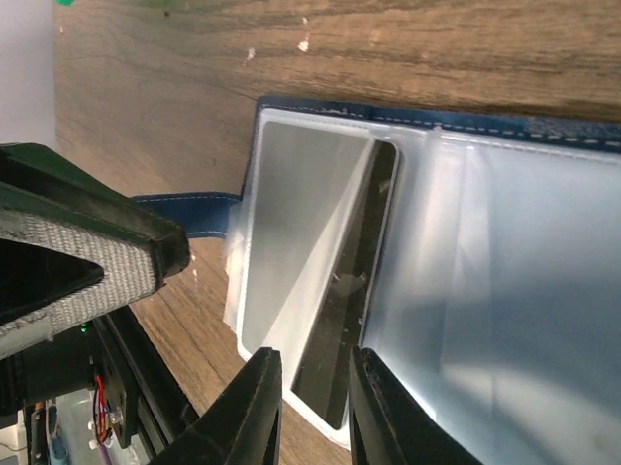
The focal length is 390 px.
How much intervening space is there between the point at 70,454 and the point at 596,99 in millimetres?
787

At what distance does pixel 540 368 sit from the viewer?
0.074 metres

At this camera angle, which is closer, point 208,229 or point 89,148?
point 208,229

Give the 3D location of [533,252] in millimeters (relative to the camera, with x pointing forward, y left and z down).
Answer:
(72, -41, 4)

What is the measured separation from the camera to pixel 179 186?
8.52 inches

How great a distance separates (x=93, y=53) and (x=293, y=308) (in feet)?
1.083

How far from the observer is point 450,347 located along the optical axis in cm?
8.7

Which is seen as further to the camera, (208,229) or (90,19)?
(90,19)

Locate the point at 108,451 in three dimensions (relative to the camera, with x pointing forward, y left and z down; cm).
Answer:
(38.9, 20.6, 22.3)

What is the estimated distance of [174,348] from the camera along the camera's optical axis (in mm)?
244

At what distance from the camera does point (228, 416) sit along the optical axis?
0.201ft

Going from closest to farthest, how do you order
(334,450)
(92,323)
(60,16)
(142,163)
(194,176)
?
(334,450), (194,176), (142,163), (92,323), (60,16)

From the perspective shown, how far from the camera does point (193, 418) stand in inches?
9.49

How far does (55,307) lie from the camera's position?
0.112 meters

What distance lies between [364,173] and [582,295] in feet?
0.174

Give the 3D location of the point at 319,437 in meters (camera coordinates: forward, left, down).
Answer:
(0.142, -0.003, 0.076)

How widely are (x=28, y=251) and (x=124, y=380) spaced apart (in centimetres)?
20.9

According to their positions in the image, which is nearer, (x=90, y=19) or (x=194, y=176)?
(x=194, y=176)

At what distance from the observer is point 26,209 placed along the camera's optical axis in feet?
0.337

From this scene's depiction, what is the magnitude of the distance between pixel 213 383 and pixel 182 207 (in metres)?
0.105

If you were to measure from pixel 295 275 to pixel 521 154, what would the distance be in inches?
2.87

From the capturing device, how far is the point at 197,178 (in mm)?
198

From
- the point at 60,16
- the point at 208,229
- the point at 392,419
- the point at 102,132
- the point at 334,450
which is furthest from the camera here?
the point at 60,16
